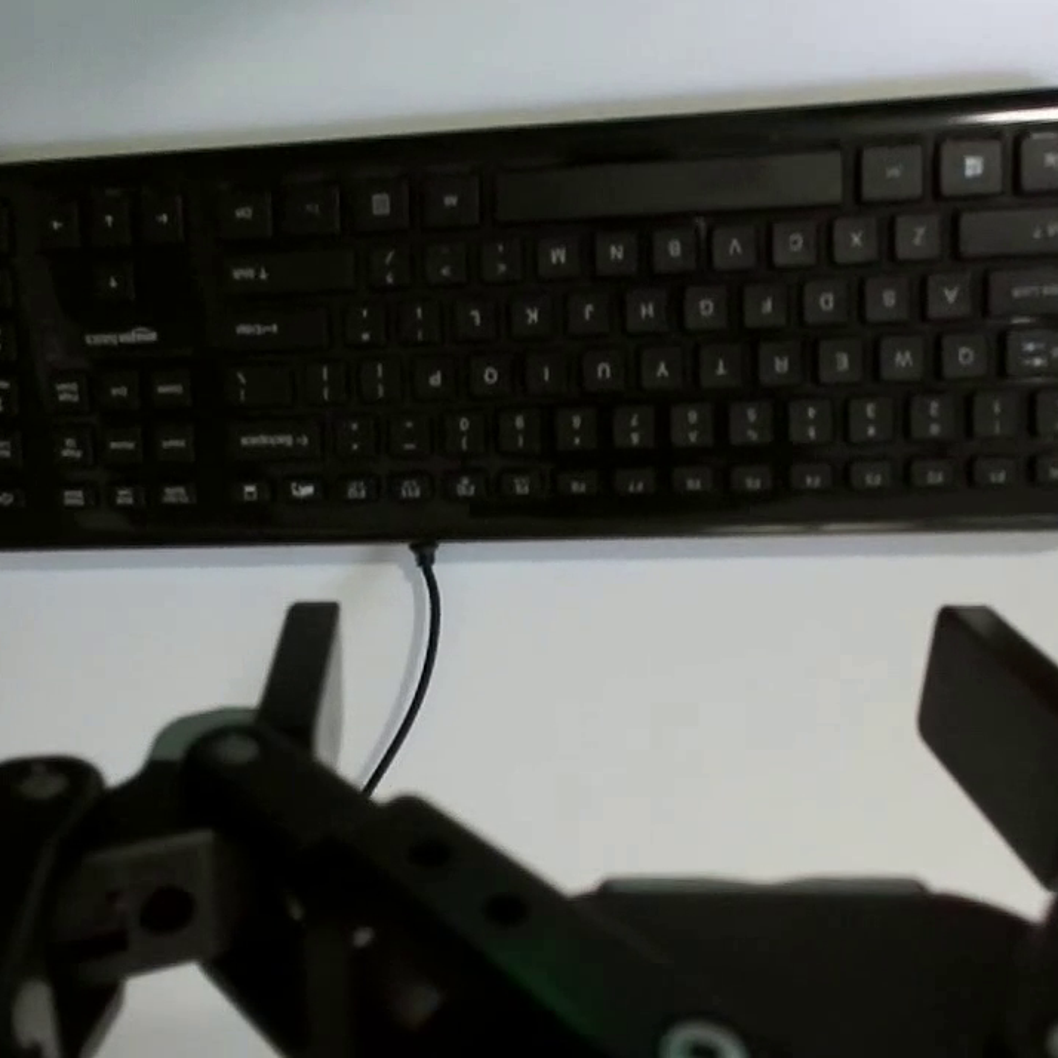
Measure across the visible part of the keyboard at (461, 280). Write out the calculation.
True size ≈ 13.7 cm
Endpoints: (459, 132), (467, 538)
Size in the image = sqrt((467 - 459)^2 + (538 - 132)^2) = 406 px
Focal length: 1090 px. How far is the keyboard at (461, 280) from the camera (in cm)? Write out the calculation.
Depth = focal length * true size / size in the image = 1090 * 13.7 / 406 = 36.8 cm
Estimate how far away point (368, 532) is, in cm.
37.9
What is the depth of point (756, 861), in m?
0.395
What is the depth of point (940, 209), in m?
0.345
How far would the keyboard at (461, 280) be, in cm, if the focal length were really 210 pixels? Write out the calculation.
Depth = focal length * true size / size in the image = 210 * 13.7 / 406 = 7.1 cm
